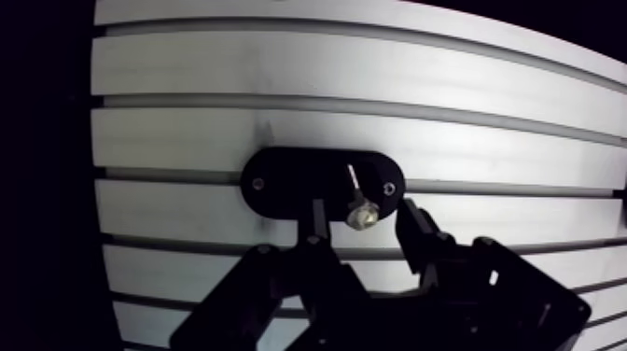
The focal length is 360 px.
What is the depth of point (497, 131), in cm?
22.6
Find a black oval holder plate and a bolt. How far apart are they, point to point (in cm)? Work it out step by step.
Black oval holder plate: at (292, 175), depth ≈ 21.6 cm
Bolt: at (257, 182), depth ≈ 21.7 cm
Difference across the image ≈ 2.1 cm
Depth difference = 21.7 - 21.6 = 0.1 cm
Distance = √(difference across the image² + depth difference²) = √(2.1² + 0.1²) = 2.1 cm
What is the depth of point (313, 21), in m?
0.211
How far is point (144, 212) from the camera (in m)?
0.232
